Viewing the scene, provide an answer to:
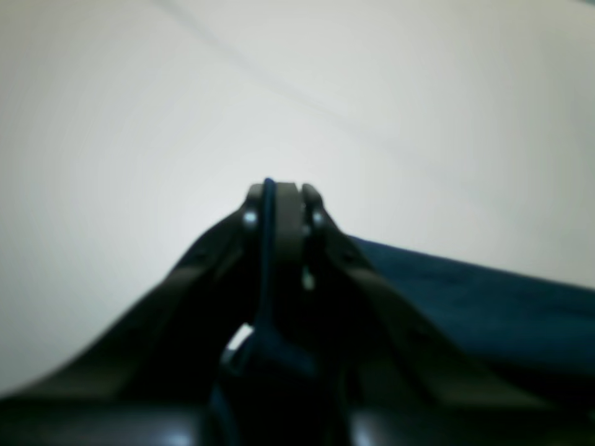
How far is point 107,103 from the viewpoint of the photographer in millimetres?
250

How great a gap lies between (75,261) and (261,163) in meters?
0.134

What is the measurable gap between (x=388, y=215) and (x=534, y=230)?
0.337ft

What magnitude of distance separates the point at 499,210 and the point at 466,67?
151 mm

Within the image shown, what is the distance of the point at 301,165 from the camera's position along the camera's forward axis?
24.6 cm

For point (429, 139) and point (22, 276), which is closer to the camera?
point (22, 276)

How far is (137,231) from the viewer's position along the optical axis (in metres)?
0.203

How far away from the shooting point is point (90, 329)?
6.73 inches

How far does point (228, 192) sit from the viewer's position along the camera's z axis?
8.90 inches

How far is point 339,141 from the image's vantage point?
0.262m

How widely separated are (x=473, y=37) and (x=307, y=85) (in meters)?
0.183

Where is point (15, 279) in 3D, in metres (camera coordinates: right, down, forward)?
(-0.160, 0.032, 0.178)

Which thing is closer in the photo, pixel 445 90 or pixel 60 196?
pixel 60 196

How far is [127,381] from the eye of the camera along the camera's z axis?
0.048 metres

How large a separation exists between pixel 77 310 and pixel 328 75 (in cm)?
26.0

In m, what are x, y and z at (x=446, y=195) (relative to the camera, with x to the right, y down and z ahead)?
(0.106, -0.020, 0.249)

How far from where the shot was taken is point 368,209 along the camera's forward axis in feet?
0.771

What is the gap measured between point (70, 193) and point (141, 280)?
0.082m

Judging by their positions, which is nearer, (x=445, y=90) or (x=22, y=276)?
(x=22, y=276)

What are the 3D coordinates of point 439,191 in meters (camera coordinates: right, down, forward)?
(0.101, -0.023, 0.250)

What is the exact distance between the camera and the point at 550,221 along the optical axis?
248 mm
